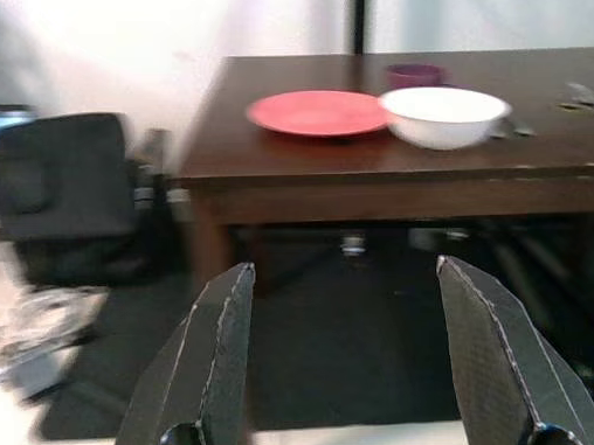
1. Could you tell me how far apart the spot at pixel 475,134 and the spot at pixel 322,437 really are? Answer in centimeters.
68.5
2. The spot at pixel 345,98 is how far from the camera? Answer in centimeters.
73.6
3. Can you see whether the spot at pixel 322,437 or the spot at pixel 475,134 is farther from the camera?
spot at pixel 322,437
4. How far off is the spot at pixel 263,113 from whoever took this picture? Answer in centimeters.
67.8
